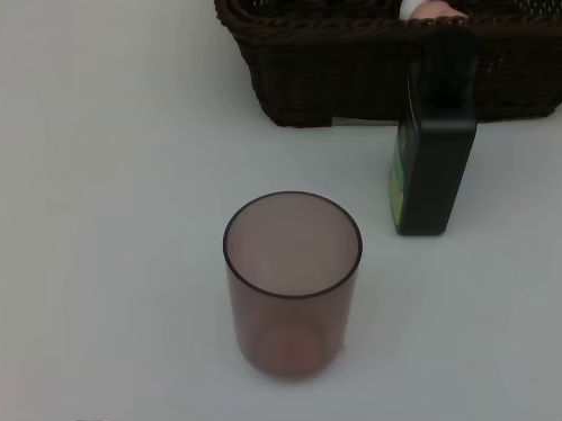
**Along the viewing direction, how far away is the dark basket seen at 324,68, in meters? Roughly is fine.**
About 0.48 m.

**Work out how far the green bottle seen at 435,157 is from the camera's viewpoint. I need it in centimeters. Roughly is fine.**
About 41 cm.

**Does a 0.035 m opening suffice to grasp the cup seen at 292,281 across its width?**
No.

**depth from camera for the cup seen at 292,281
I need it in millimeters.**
About 411 mm.

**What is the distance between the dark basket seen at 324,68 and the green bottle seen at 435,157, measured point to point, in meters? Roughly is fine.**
About 0.12 m.

